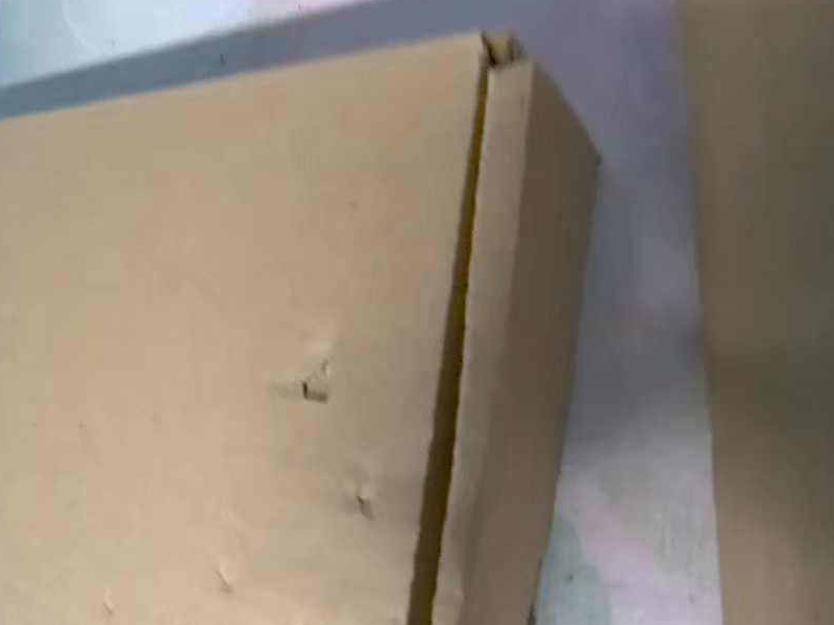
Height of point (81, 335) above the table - 54 millimetres.
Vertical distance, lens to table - 170 millimetres.
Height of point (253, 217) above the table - 53 millimetres.
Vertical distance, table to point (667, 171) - 0 millimetres.
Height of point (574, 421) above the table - 0 millimetres.
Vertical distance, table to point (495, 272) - 49 millimetres.
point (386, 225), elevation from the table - 52 millimetres.
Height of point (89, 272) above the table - 54 millimetres.
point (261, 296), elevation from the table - 53 millimetres.
